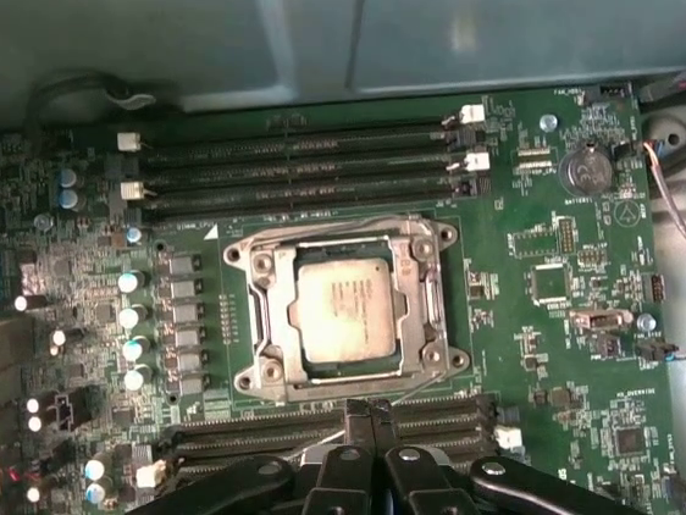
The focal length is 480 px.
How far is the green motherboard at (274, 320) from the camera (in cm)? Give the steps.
Real size ≈ 27.6 cm
Endpoints: (35, 335), (661, 297)
Apparent size = √((661 − 35)² + (335 − 297)²) = 627 px
Depth = focal length × real size ÷ apparent size = 480 × 27.6 ÷ 627 = 21.1 cm
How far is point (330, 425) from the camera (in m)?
0.21
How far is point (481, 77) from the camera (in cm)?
20.6
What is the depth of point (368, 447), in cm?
12.4
